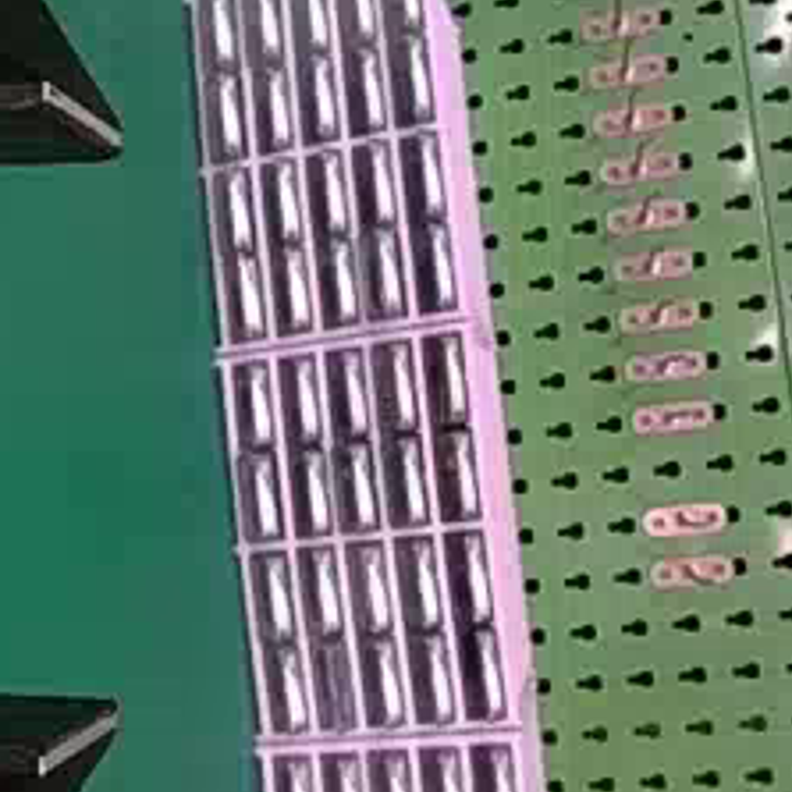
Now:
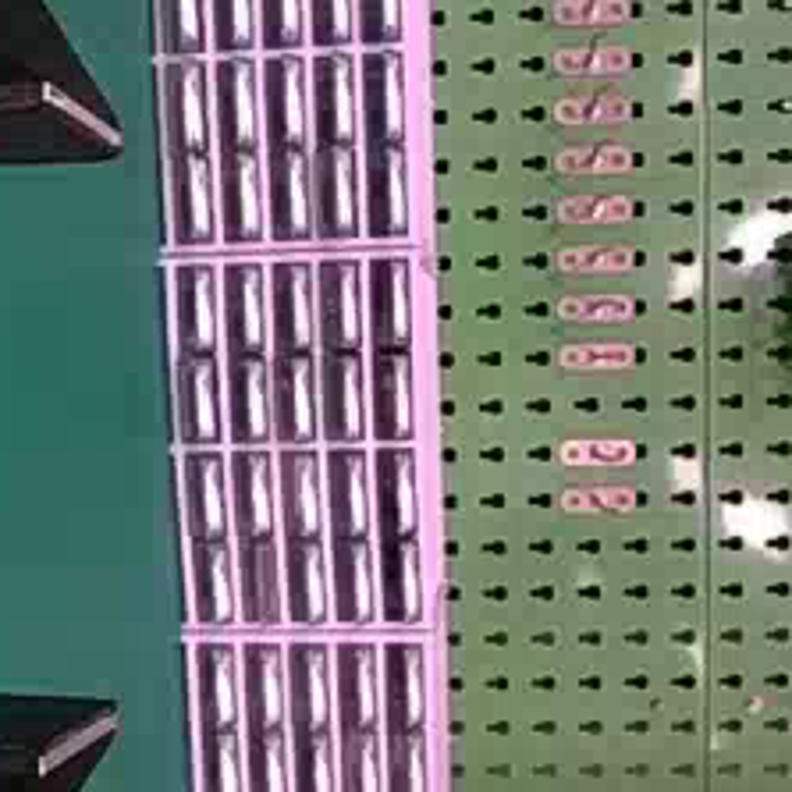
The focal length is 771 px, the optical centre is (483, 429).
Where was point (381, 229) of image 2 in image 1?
[431, 305]
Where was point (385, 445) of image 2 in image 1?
[452, 528]
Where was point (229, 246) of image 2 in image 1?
[281, 340]
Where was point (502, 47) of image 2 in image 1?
[541, 119]
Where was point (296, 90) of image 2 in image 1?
[337, 181]
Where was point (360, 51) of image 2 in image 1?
[395, 136]
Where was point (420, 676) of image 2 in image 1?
[512, 781]
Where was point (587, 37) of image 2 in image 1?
[625, 96]
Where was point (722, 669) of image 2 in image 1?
out of view
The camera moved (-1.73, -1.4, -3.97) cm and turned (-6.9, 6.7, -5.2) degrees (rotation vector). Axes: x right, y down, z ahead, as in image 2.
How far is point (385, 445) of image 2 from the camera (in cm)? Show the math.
Same point in image 1: (452, 528)
Lens distortion: small
Without the rotation = (452, 528) rotated by (6.9, -6.7, 5.2) degrees = (357, 428)
Shift in x = 357 - 385 = -28 px
Pixels from centre = 357 - 483 = -126 px
Depth = (focal length · move right - pixels from centre · move ahead) / shift = (771 · (-1.73) - (-126) · (-3.97)) / (-28) = (-1333.83 - 500.22) / (-28) = -1834.05 / (-28) = 65.5 cm
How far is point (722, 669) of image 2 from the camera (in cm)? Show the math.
Same point in image 1: out of view, so can't triangulate
Estimated depth ≈ 81.3 cm
